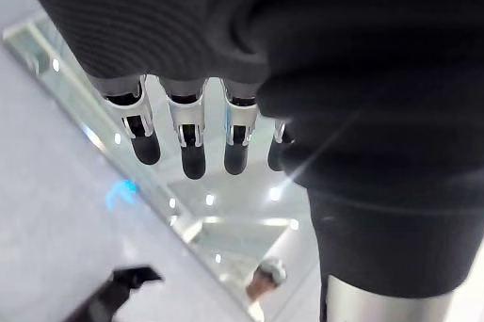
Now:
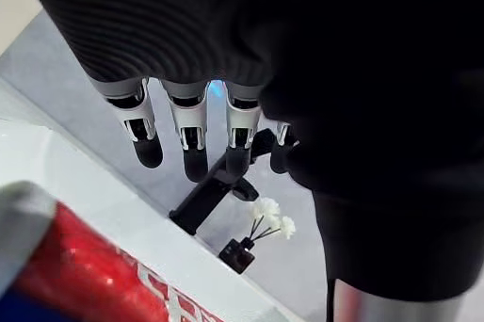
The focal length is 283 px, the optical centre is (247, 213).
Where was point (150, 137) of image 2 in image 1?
on the gripper
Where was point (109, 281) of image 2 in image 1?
out of view
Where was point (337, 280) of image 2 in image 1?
on the gripper
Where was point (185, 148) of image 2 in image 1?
on the gripper
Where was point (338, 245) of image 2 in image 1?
on the gripper
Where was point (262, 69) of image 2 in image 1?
on the gripper
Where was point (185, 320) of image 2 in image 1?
out of view
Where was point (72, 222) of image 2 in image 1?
out of view
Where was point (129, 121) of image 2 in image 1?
on the gripper
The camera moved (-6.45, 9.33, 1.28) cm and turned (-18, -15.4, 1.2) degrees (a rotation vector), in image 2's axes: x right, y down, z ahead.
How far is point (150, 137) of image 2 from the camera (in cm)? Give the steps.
Same point in image 1: it moves with the camera, so can't triangulate
Depth ≈ 14.5 cm
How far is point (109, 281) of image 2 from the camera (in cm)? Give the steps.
Same point in image 1: out of view, so can't triangulate
Depth ≈ 6.4 cm
